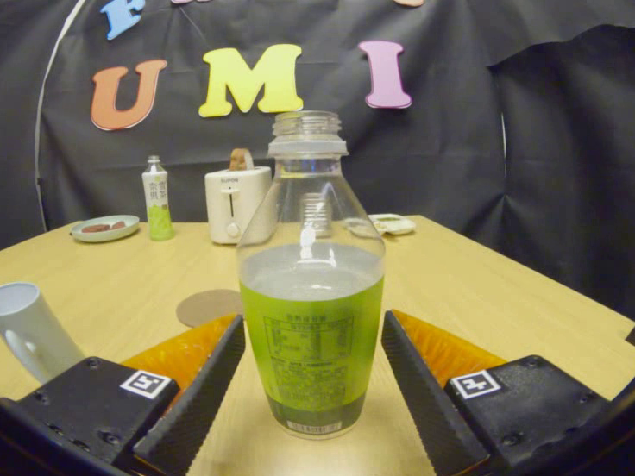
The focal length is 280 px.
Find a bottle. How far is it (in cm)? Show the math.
Location: (312, 244)
Endpoints: (239, 272), (383, 277)
Apparent size = √((383 − 239)² + (277 − 272)²) = 144 px
True size ≈ 6.4 cm
Depth = focal length × true size ÷ apparent size = 280 × 6.4 ÷ 144 = 12.4 cm
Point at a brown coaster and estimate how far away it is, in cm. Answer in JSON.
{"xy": [216, 303], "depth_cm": 32.3}
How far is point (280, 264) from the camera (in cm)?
11.2
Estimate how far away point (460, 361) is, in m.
0.08
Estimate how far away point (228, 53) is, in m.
0.77
